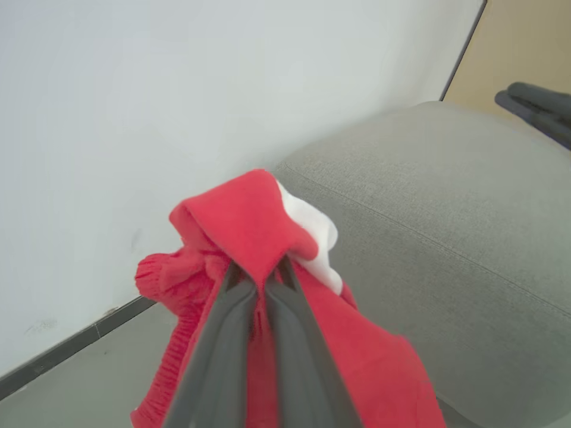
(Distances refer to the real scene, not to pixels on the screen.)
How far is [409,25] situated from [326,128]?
0.412 meters

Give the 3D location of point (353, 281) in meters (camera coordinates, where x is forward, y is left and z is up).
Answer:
(0.461, -0.104, -0.105)

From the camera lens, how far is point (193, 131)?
455mm

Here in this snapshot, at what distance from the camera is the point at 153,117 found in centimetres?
38.6

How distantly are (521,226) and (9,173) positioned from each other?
63.9 cm

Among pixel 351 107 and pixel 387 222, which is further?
pixel 351 107

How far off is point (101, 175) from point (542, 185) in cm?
71.8

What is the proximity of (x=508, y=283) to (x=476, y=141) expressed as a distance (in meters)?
0.411

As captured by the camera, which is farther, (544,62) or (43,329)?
(544,62)

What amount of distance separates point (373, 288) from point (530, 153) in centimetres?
53.9

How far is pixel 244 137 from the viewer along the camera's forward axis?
0.560 m

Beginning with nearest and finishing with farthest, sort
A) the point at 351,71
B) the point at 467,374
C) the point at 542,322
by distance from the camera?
the point at 542,322 < the point at 467,374 < the point at 351,71

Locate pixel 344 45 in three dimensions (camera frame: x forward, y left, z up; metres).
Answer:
(0.657, -0.135, 0.386)

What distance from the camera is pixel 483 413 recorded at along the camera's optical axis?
0.414 metres

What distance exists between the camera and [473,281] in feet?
1.234

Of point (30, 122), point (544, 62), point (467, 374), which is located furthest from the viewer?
point (544, 62)

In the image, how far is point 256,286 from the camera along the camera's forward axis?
0.256ft

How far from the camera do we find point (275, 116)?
0.600 meters

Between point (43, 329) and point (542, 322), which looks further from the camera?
point (43, 329)

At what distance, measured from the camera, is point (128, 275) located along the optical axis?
0.504m

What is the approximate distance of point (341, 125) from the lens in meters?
0.846

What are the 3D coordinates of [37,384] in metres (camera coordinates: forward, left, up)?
(0.422, 0.396, -0.276)

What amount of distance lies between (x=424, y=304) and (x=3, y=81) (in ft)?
1.787
